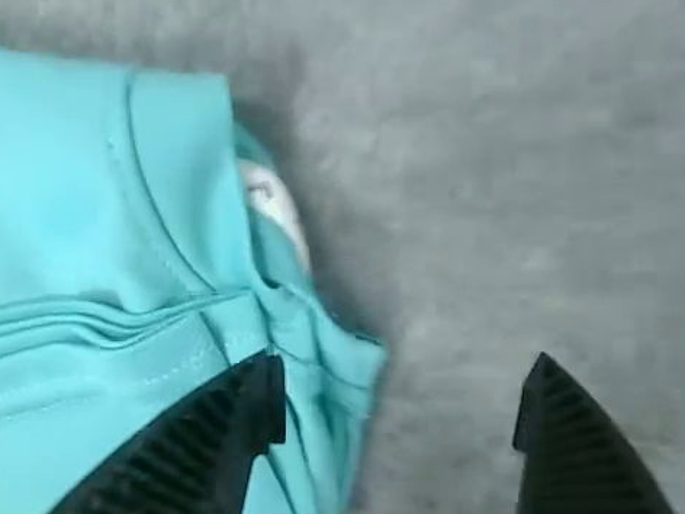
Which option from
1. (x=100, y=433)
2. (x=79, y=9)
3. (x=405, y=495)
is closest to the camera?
(x=79, y=9)

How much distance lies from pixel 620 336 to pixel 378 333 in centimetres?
6.4

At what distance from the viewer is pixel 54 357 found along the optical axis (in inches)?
6.18

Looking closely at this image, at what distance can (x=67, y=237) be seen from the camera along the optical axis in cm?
15.0

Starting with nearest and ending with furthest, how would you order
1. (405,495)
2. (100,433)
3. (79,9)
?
(79,9) < (100,433) < (405,495)

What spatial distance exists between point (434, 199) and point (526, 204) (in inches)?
0.88

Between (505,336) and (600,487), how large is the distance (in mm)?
83

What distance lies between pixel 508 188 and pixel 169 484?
0.106 metres

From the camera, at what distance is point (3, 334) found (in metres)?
0.155

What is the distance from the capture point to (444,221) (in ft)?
0.536

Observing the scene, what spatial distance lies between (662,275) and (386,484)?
0.094 m

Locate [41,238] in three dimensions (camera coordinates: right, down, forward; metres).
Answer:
(-0.069, -0.004, 0.150)

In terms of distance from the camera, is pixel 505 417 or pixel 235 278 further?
pixel 505 417

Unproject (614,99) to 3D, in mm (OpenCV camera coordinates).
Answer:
(62, -36, 155)

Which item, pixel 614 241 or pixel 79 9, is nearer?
pixel 79 9

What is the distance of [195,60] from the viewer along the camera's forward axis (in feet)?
0.486

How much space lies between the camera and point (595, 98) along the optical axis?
155 millimetres

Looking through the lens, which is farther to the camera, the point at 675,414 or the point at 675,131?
the point at 675,414

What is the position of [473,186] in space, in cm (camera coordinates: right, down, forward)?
(3.2, -1.7, 16.1)

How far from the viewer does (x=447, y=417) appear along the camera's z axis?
0.598 ft

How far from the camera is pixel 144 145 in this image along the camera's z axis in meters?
0.142

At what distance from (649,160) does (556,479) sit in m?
0.096

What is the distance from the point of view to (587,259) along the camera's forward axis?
0.168 m
